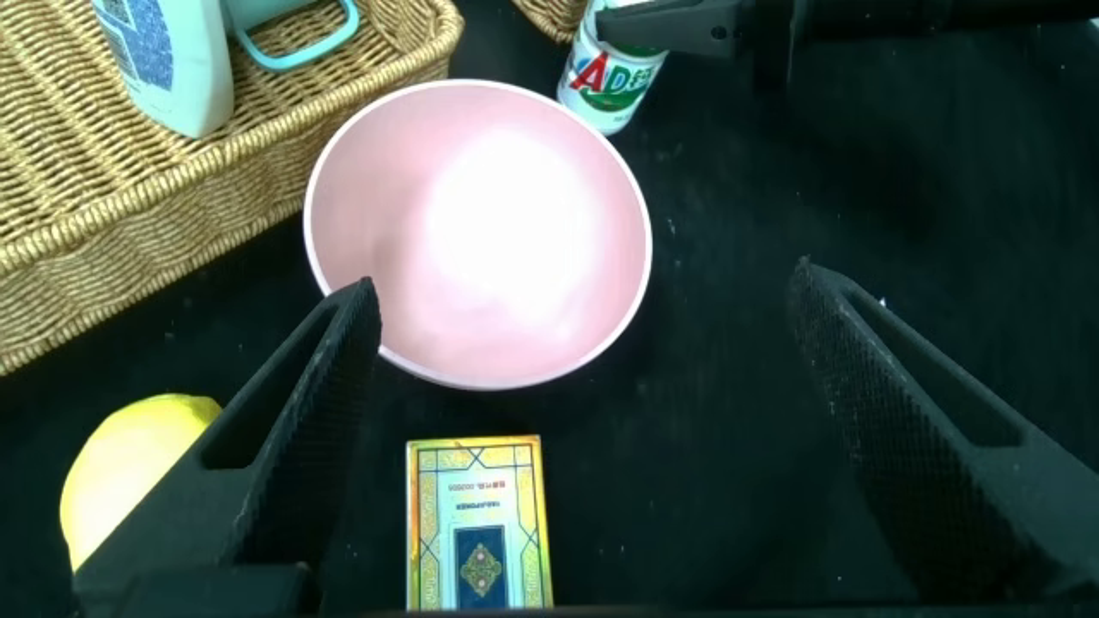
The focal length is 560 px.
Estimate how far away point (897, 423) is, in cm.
8.4
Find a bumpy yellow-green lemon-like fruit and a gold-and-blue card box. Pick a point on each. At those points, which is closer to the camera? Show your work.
Bumpy yellow-green lemon-like fruit: at (146, 435), depth ≈ 19.4 cm
Gold-and-blue card box: at (478, 539), depth ≈ 23.7 cm
Comparison: 19.4 < 23.7
Answer: bumpy yellow-green lemon-like fruit
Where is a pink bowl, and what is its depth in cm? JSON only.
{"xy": [474, 203], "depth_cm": 30.0}
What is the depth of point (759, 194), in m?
0.371
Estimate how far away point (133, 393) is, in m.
0.243
